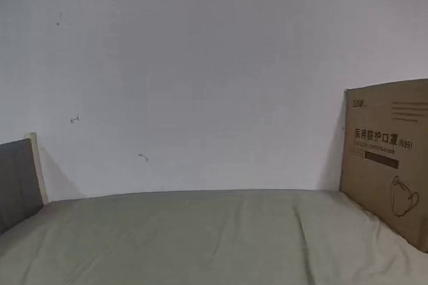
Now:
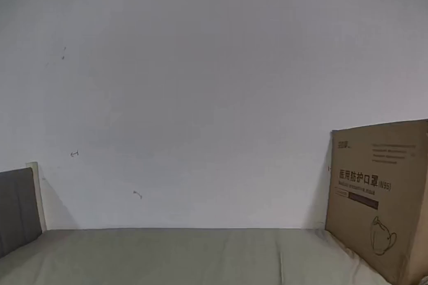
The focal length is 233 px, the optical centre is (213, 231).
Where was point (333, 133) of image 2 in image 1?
[347, 92]
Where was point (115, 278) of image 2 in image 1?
[124, 243]
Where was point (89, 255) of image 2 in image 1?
[95, 222]
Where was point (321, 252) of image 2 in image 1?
[340, 213]
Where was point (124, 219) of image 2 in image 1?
[130, 184]
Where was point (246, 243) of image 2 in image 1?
[261, 203]
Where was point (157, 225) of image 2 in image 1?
[165, 189]
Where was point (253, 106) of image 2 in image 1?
[264, 62]
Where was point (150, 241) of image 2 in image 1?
[159, 204]
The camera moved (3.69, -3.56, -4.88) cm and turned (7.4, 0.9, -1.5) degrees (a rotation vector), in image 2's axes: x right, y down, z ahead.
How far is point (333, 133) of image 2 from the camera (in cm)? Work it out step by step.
In image 1: (347, 92)
Lens distortion: too large to triangulate
Depth ≈ 95.4 cm
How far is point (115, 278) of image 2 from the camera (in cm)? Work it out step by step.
In image 1: (124, 243)
Lens distortion: too large to triangulate
Depth ≈ 62.4 cm
